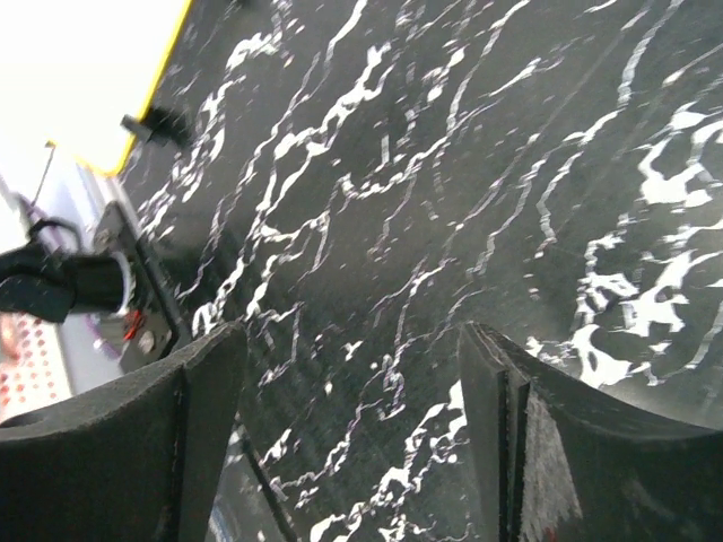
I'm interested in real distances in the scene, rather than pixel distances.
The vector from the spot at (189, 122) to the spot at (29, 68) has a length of 16 cm.
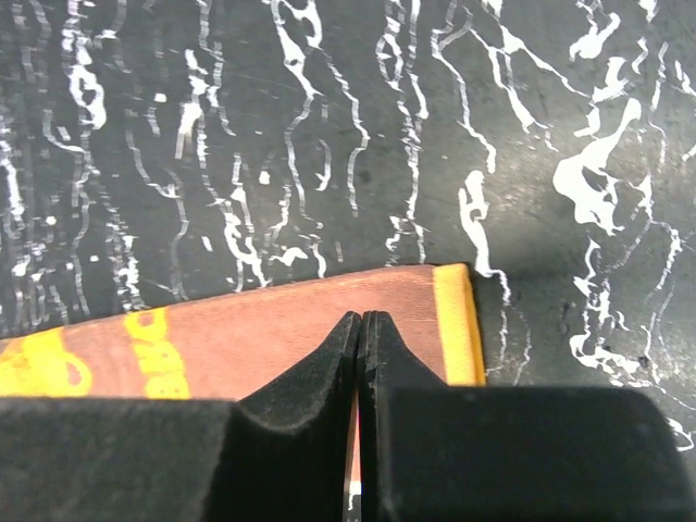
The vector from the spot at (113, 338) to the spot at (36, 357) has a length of 8 cm.
